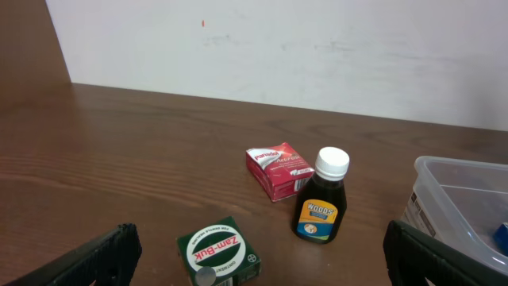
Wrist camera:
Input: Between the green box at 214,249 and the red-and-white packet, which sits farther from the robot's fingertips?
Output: red-and-white packet
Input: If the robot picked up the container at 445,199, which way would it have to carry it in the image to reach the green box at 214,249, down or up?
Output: down
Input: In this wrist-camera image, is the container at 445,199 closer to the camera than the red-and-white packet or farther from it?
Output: closer
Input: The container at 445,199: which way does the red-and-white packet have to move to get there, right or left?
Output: right
